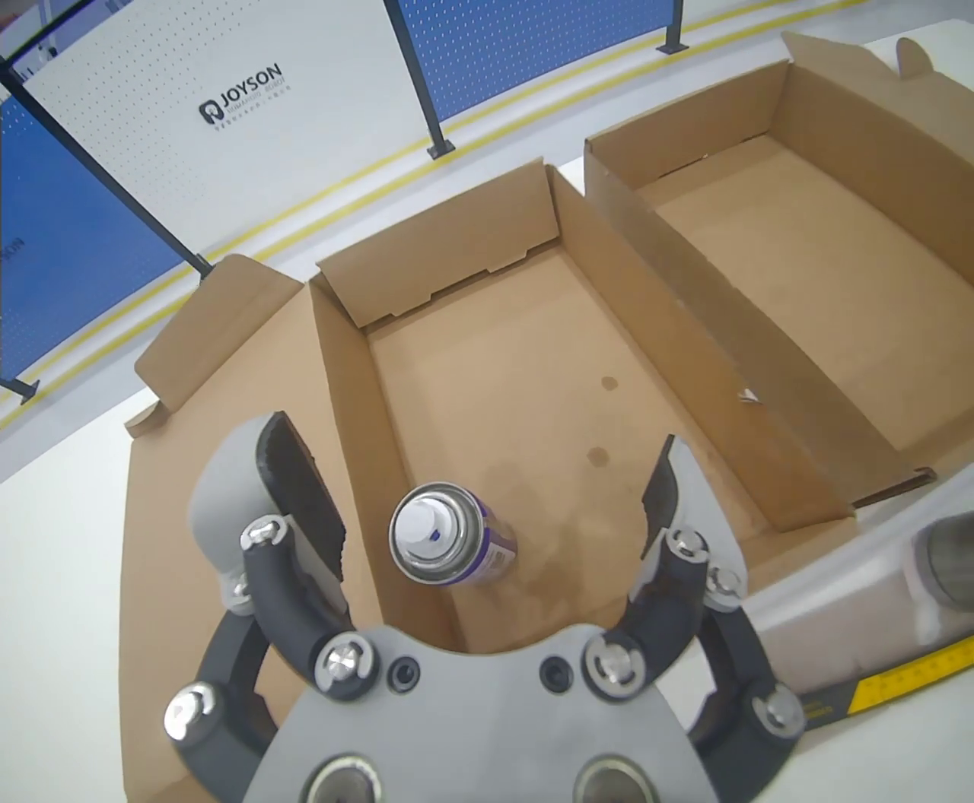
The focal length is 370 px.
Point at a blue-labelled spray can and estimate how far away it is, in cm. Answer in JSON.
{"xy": [450, 544], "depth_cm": 14.2}
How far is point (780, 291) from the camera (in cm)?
26.4
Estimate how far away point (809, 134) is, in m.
0.296
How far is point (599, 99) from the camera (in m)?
1.811
